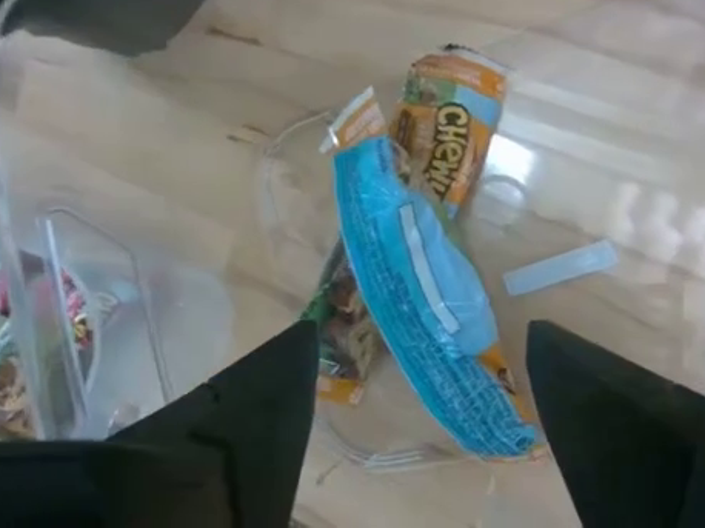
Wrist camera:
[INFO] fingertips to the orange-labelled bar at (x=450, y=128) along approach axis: 8 cm
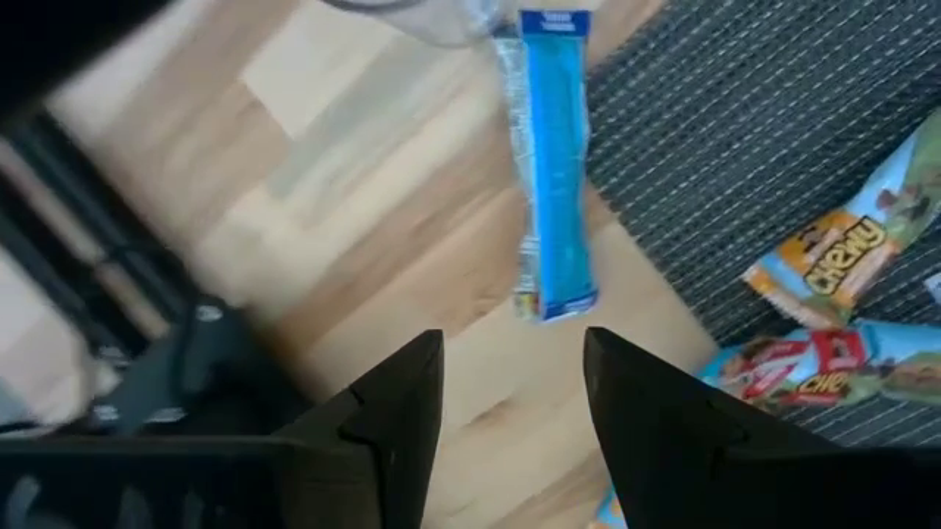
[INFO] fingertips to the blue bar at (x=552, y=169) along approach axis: 11 cm
